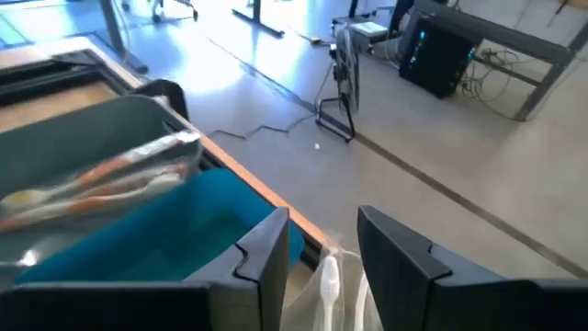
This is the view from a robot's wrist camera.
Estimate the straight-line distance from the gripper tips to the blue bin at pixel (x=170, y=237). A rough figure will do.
Around 24 centimetres.

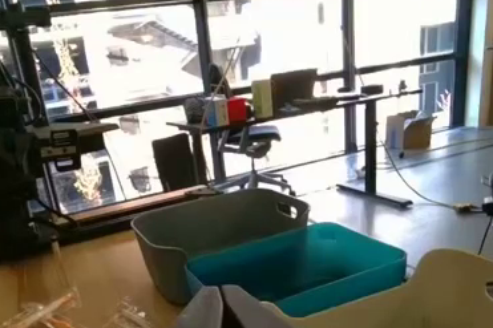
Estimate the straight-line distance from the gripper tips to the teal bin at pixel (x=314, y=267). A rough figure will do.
Around 41 centimetres.

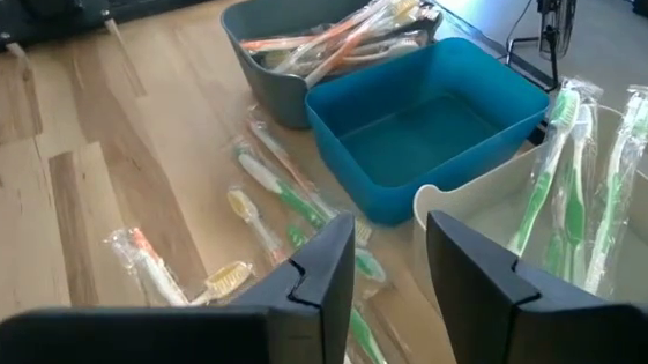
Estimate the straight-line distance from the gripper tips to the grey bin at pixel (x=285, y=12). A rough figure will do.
Around 36 centimetres.

